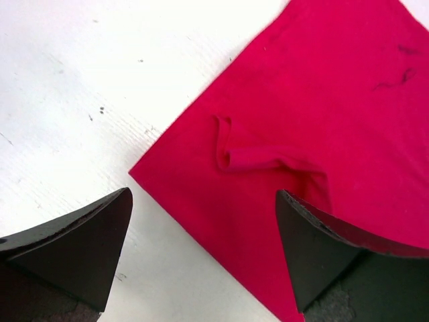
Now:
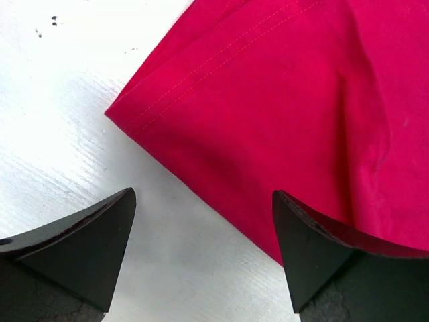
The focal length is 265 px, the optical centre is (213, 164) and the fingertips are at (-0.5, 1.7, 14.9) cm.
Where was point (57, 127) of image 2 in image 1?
[94, 180]
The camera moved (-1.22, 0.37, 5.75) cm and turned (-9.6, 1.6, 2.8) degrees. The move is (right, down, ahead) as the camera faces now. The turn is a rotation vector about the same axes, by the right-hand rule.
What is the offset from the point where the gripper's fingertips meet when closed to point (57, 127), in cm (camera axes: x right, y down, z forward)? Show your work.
Same point in image 1: (94, 180)
Lens distortion: small
Without the rotation = (94, 180) rotated by (9.6, -1.6, -2.8) degrees = (85, 141)
Parallax in x = 85 - 57 = 28 px
Pixels from centre = 85 - 213 = -128 px
Depth = (focal length * move right - pixels from centre * move ahead) / parallax = (265 * (-1.22) - (-128) * 5.75) / 28 = (-323.3 - (-736)) / 28 = 412.7 / 28 = 14.7 cm
Right of the camera = (x - centre x) * depth / focal length = (57 - 213) * 14.7 / 265 = -8.7 cm
Down from the camera = (y - centre y) * depth / focal length = (127 - 164) * 14.7 / 265 = -2.1 cm
From the fingertips = (right, down, depth) - fingertips = (-8.7, -2.1, 14.7) - (-0.5, 1.7, 14.9) = (-8.2, -3.8, -0.2) cm
Would the fingertips close on that exact spot? no
